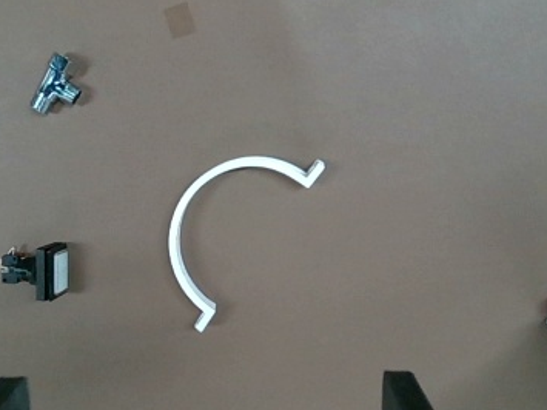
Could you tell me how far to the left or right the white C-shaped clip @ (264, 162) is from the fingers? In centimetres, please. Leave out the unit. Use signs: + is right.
2.6
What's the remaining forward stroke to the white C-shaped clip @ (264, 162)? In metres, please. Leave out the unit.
0.409
